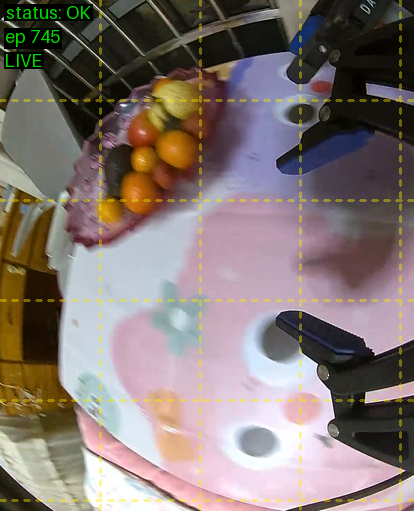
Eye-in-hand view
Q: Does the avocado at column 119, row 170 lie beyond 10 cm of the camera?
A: Yes
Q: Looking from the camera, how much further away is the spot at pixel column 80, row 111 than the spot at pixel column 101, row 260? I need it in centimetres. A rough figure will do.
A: I'd say 28 cm.
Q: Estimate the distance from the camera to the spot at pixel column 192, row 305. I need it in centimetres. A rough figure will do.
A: I'd estimate 22 cm.
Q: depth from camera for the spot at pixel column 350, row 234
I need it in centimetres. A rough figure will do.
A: 16 cm from the camera.
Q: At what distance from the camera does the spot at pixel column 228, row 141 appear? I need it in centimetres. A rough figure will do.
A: Approximately 24 cm.
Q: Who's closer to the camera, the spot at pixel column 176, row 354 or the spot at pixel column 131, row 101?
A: The spot at pixel column 176, row 354 is in front.
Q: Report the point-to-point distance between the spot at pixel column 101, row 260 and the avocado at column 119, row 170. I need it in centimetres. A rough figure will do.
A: The distance is about 13 cm.
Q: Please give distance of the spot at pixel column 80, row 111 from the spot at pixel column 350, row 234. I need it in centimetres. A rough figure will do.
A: ~90 cm
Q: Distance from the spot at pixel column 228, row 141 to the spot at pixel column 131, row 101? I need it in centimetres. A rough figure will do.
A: Estimated: 20 cm.
